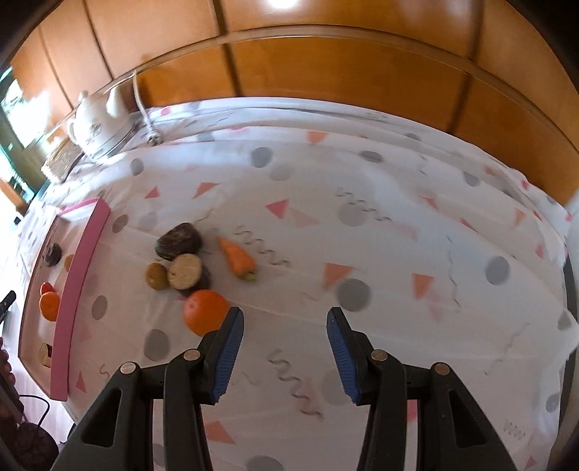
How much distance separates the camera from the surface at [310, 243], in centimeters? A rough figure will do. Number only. 21
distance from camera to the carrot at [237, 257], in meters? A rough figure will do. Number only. 0.19
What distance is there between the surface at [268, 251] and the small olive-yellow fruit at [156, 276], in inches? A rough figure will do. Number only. 4
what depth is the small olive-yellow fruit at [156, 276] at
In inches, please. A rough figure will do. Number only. 7
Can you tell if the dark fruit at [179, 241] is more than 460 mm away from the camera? No.
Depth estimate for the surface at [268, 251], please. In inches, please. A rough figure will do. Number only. 8
